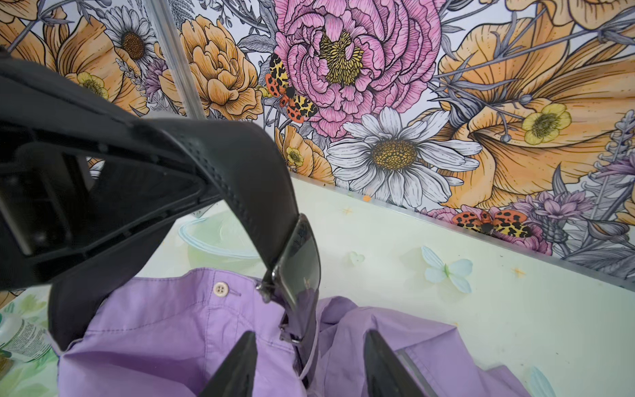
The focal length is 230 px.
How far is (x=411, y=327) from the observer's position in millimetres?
347

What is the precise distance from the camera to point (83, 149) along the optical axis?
2.84 inches

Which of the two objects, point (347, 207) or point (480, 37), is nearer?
point (480, 37)

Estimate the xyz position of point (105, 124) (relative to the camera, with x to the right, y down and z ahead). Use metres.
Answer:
(-0.076, -0.025, 0.080)

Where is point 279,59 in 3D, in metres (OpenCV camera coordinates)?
(-0.088, -0.297, 0.536)

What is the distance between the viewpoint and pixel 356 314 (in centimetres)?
37.2

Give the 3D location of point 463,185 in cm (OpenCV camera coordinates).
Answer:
(32.9, -2.5, 53.0)

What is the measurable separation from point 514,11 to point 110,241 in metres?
0.52

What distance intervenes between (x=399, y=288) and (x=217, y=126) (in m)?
0.47

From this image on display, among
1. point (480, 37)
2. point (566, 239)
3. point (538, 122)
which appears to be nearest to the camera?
point (480, 37)

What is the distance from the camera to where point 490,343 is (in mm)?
397

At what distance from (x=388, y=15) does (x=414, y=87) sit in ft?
0.40

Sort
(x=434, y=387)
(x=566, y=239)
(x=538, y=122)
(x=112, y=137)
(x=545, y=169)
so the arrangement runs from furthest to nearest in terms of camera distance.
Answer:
(x=566, y=239), (x=545, y=169), (x=538, y=122), (x=434, y=387), (x=112, y=137)

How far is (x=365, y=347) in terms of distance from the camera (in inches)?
4.23

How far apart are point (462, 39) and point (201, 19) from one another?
22.39 inches

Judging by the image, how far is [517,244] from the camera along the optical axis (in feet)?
1.83

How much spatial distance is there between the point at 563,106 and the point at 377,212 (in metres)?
0.36

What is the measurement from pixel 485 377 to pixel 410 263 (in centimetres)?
20.9

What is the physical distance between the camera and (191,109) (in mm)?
726

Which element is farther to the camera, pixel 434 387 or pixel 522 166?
pixel 522 166

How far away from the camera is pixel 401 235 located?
0.55m

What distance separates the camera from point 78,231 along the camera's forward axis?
0.278 feet

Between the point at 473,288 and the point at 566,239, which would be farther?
the point at 566,239
